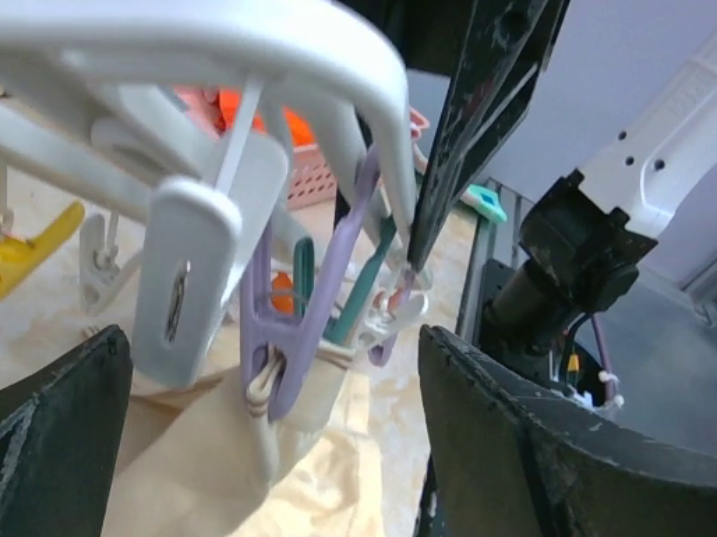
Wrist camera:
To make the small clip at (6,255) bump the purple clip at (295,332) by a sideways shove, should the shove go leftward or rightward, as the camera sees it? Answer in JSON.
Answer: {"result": "rightward"}
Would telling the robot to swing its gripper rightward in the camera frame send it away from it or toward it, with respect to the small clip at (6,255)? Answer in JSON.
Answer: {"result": "away from it"}
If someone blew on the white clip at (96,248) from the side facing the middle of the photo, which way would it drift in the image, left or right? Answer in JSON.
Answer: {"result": "left"}
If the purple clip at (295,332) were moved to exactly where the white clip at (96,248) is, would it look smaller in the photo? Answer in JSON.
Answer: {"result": "yes"}
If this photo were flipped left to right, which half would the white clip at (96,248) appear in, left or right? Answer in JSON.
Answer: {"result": "right"}
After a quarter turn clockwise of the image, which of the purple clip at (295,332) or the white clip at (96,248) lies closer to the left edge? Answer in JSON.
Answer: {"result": "the purple clip"}
